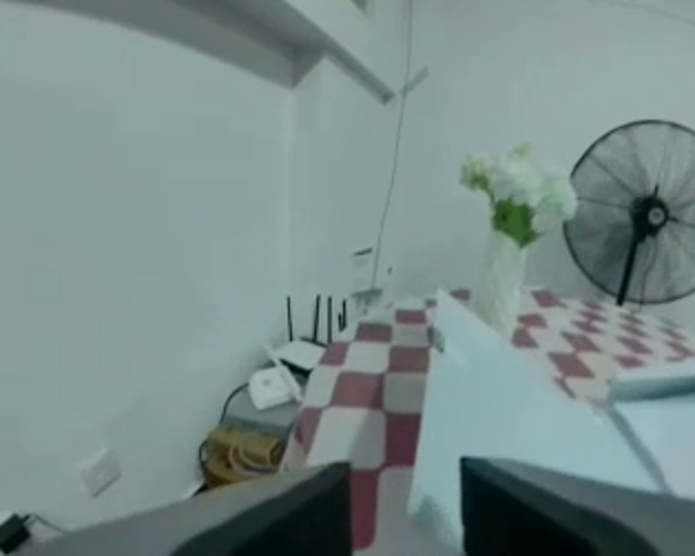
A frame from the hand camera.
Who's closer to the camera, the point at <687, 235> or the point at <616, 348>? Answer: the point at <616, 348>
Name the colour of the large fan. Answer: The fan is black.
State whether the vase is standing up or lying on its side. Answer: Standing upright
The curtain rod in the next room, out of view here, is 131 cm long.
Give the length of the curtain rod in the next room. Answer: 131 cm
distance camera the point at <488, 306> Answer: ~0.445 m
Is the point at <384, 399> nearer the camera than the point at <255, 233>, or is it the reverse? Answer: the point at <384, 399>
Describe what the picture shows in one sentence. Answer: A gripper's view of a room corner with a checkered cloth-covered table holding a vase of flowers and pale flat objects, a large fan to the right, and a white device with antennas on a lower surface near the wall.
